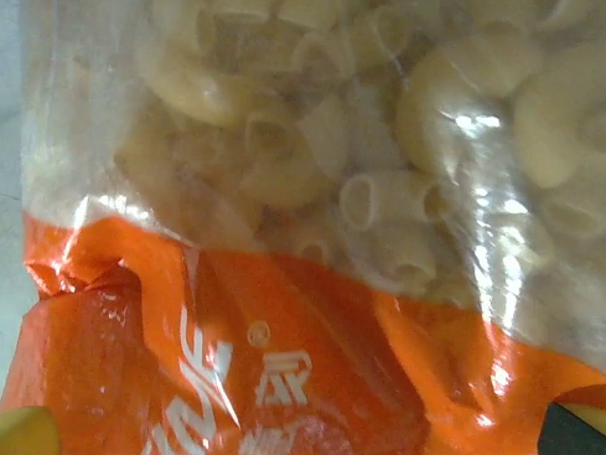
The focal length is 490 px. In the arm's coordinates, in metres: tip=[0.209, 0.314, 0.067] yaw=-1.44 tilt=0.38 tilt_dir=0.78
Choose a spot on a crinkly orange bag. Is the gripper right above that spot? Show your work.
Crinkly orange bag: pixel (360, 206)
Going straight down, the gripper lands at: (301, 426)
Gap right in the image ≈ 0.012 m
Gap up in the image ≈ 0.043 m
Image right, in the arm's axes = (cos(yaw), sin(yaw)) = (cos(-1.44), sin(-1.44)) = (0.130, -0.991)
Image up, in the arm's axes = (-sin(yaw), cos(yaw)) = (0.991, 0.130)
Move = gap right × image right + gap up × image up = 0.012 × (0.130, -0.991) + 0.043 × (0.991, 0.130) = (0.044, -0.006) m
Target = tip + move = (0.209, 0.314) + (0.044, -0.006) = (0.253, 0.308) m
Distance to move = √(0.044² + (-0.006)²) = 0.044 m
Lined up (within 0.02 m)? 0.044 ≥ 0.02, so no
